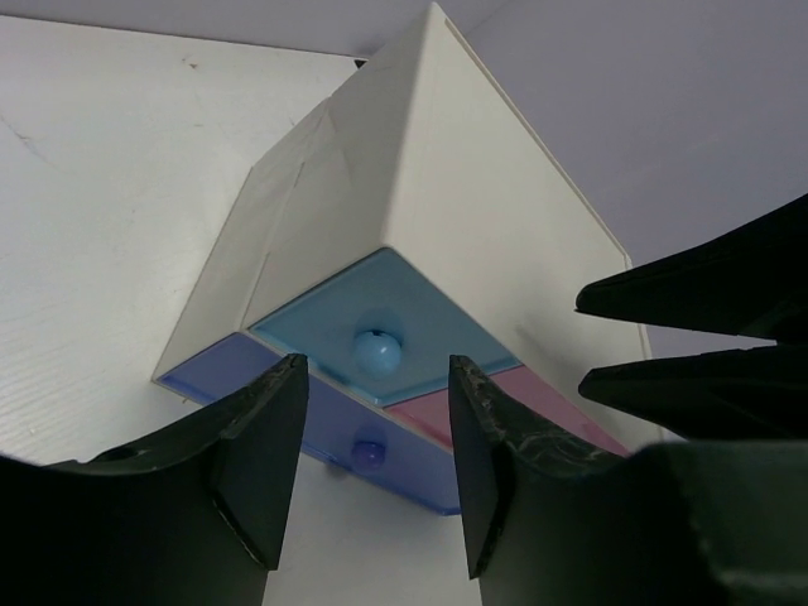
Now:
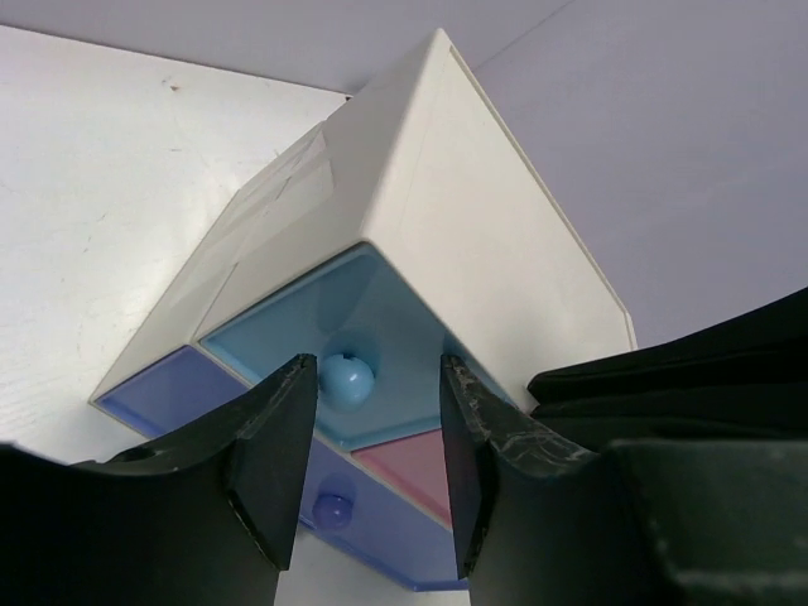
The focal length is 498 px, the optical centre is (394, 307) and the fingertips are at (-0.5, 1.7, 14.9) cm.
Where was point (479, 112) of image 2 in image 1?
[479, 84]
